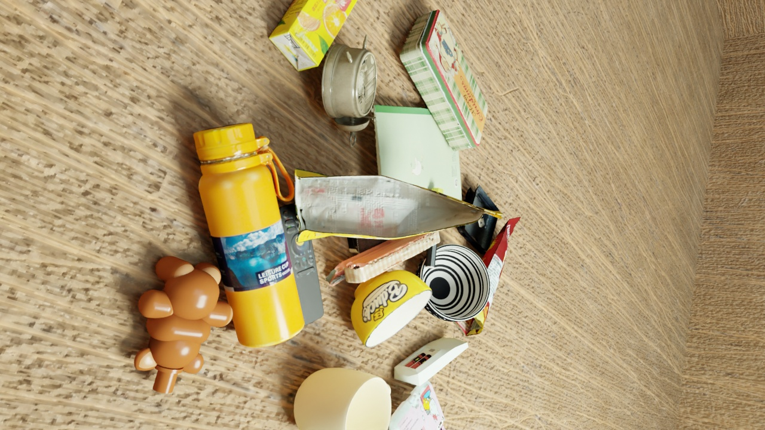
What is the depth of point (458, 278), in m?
0.84
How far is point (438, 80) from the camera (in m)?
0.85
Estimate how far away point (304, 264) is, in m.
0.67
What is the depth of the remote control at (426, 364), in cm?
86.8
